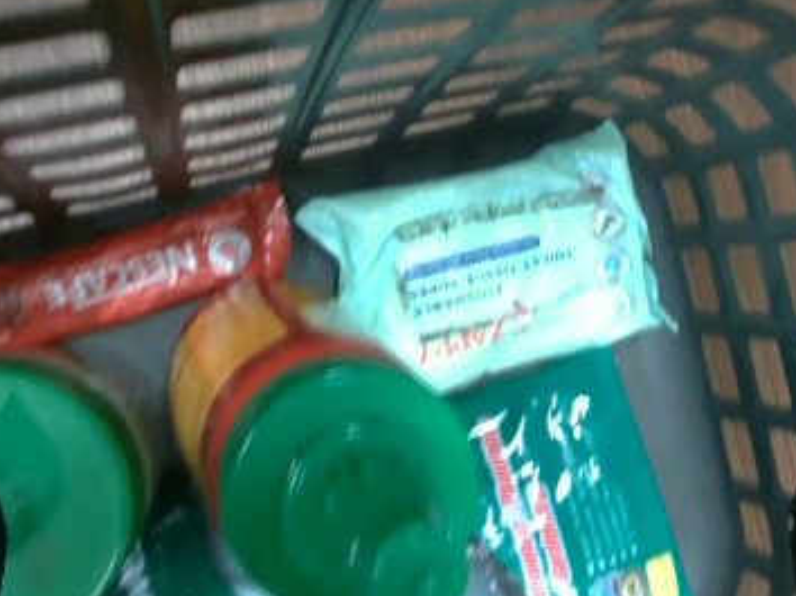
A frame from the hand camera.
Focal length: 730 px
What would it take, sideways and vertically, for the arm to point at the basket at (37, 39)?
A. right 5cm and down 5cm
B. left 5cm and down 5cm
C. right 5cm and up 5cm
D. left 5cm and up 5cm
D

sideways and vertical correction to aim the gripper at the green packet at (576, 536)?
A. right 6cm and down 13cm
B. right 6cm and up 13cm
C. left 6cm and up 13cm
D. left 6cm and down 13cm
A

By how much should the gripper move forward to bring its tips level with the basket at (37, 39)?
A. 4cm
B. 2cm
A

Test item: indicate whether the green lid at (351, 477) is located left or right of the gripper.
A. right
B. left
B

